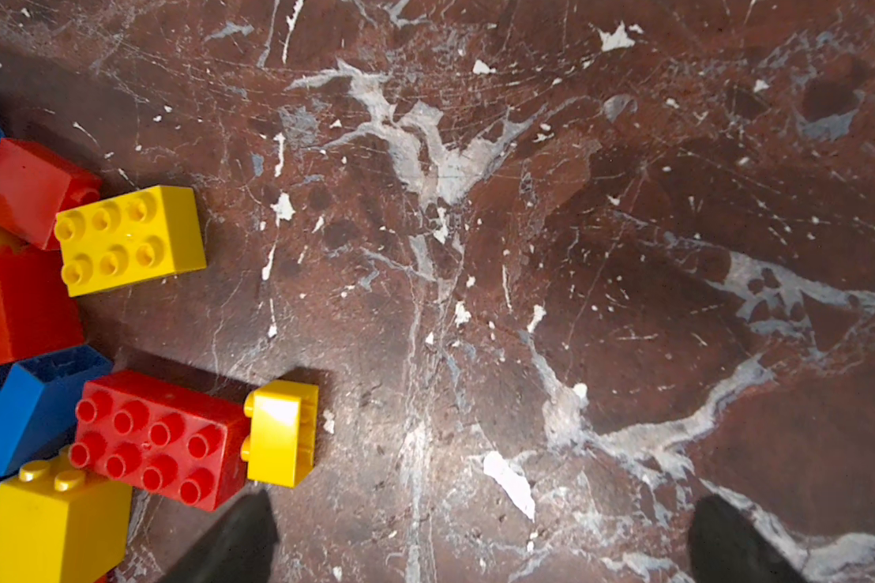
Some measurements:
Tapping the small yellow brick seen at [285, 403] on its right side as the camera sees it: will that move the small yellow brick seen at [285, 403] away from the six-stud yellow brick seen at [127, 238]? -> No
Horizontally in the camera view, the space between the six-stud yellow brick seen at [127, 238] and the small yellow brick seen at [285, 403] lies on which side of the small yellow brick seen at [285, 403], right or left? -> Left
If the picture were mirrored top-to-bottom, would the small yellow brick seen at [285, 403] then sit nearer the bottom edge than the six-stud yellow brick seen at [127, 238]? -> No
